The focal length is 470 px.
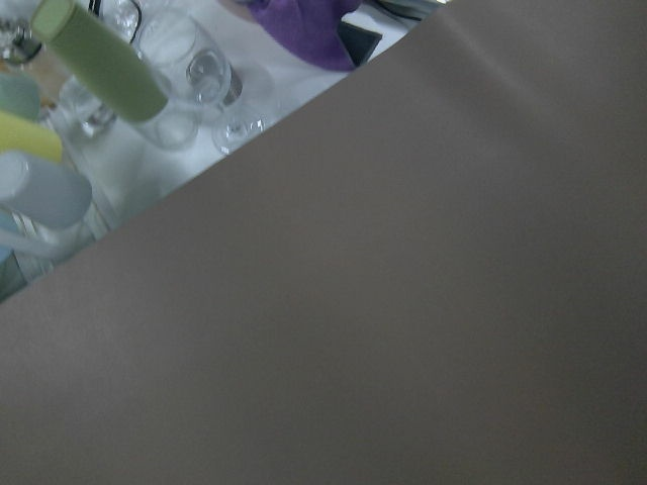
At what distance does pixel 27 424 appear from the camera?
46.3cm

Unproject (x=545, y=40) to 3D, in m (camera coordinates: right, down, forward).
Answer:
(0.220, -0.203, 0.466)

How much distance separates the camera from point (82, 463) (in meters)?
0.45

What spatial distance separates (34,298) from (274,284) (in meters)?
0.26

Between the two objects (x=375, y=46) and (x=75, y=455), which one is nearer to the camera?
(x=75, y=455)

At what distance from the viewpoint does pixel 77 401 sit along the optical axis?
1.511 feet

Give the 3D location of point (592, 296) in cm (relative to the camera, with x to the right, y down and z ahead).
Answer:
(23.4, 4.5, 40.9)

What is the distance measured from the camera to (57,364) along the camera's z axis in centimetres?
47.2

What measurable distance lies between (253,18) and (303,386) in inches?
16.47

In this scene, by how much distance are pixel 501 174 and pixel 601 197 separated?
3.49 inches

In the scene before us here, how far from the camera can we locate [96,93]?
0.48 m

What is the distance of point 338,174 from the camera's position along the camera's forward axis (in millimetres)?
469

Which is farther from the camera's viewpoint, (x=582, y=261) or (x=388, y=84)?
(x=388, y=84)

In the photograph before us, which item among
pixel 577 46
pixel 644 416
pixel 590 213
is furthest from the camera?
pixel 577 46

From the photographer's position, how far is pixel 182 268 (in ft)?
1.55

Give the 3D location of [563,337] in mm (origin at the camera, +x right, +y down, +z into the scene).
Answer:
(207, 80, 406)

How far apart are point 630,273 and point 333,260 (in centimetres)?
26.2

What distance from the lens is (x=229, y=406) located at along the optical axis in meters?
0.44

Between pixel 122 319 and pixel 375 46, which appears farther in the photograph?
pixel 375 46

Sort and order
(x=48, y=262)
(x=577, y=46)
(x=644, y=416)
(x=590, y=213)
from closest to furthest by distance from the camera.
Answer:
(x=644, y=416), (x=590, y=213), (x=577, y=46), (x=48, y=262)

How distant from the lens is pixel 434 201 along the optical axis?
0.45 meters

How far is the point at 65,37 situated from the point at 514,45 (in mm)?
422

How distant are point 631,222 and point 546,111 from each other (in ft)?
0.42
